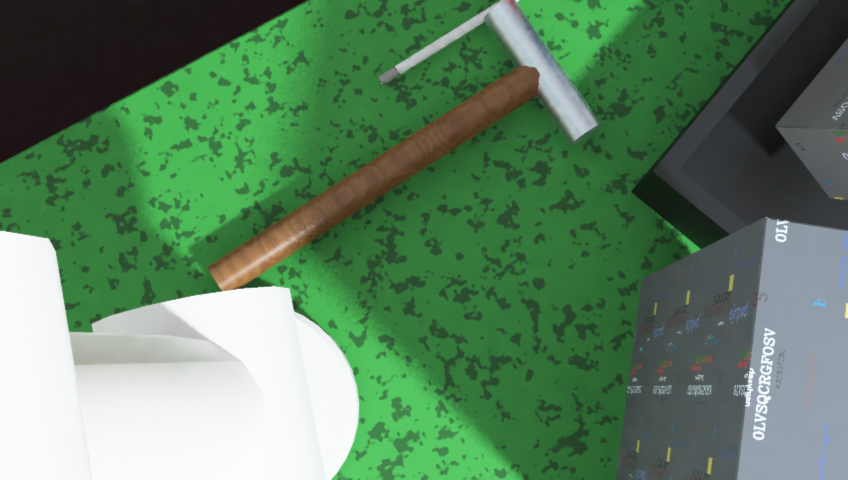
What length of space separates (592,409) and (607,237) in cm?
12.1

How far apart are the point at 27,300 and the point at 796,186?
0.601m

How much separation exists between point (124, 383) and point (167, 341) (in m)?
0.090

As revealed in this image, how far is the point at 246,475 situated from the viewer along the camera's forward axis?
0.548 meters

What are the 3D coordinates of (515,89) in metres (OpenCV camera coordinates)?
(0.064, -0.105, 0.770)

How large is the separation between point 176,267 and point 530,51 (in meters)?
0.292

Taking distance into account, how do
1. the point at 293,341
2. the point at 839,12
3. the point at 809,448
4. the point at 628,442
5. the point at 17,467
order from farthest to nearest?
1. the point at 839,12
2. the point at 628,442
3. the point at 293,341
4. the point at 809,448
5. the point at 17,467

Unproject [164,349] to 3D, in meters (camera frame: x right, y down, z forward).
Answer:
(-0.113, 0.048, 0.481)

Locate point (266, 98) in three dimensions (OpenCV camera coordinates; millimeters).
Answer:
(-113, -102, 795)

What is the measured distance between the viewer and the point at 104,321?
1.871 feet

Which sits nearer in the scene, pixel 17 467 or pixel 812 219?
pixel 17 467

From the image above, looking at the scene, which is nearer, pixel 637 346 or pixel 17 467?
pixel 17 467

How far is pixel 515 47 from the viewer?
0.776 meters

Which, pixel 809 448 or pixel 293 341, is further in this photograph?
pixel 293 341

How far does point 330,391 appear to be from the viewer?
2.404 feet

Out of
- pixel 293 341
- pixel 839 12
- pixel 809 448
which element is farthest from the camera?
pixel 839 12

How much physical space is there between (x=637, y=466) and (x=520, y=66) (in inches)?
11.24

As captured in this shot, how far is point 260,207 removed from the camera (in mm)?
784

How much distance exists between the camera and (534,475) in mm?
760

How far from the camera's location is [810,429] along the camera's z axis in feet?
1.588

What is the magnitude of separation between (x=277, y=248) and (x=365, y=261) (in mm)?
64

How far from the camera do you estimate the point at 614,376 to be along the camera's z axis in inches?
30.27

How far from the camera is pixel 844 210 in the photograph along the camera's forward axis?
782 mm
